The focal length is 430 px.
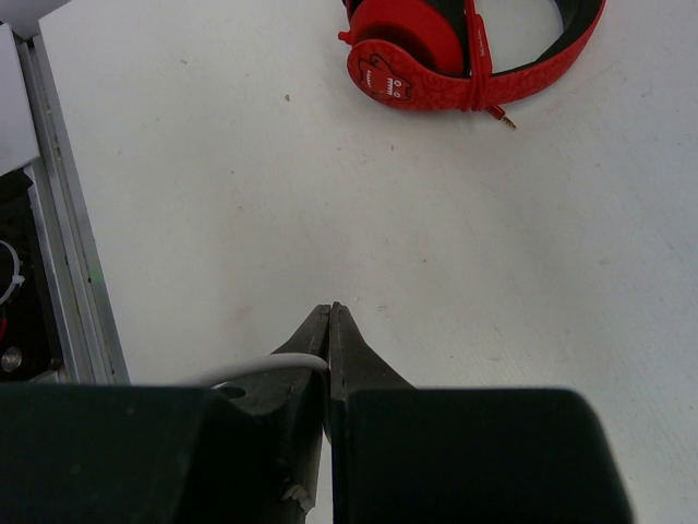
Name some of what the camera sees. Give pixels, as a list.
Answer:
- thin white cord [262,369]

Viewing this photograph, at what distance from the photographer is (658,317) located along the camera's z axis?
0.876 feet

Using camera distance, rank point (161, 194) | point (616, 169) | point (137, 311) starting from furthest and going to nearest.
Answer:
1. point (161, 194)
2. point (137, 311)
3. point (616, 169)

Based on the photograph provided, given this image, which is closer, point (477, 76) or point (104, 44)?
point (477, 76)

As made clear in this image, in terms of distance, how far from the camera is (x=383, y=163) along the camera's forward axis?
0.333 meters

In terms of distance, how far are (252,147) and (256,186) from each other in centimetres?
3.6

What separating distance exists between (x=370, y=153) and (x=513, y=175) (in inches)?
4.28

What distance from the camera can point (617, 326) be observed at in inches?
10.65

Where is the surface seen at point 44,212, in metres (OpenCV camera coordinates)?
(-0.288, -0.053, 0.399)

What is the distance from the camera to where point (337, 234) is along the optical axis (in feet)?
1.071

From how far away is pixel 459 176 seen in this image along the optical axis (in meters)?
0.317

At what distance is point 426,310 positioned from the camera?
298 mm

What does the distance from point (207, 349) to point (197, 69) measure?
260 mm

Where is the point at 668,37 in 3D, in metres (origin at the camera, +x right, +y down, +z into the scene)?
(0.233, -0.168, 0.309)

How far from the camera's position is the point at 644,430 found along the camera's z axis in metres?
0.254

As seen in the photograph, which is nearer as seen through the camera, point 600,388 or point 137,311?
point 600,388

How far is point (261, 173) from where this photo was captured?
0.354 m

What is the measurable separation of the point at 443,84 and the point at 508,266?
0.130m
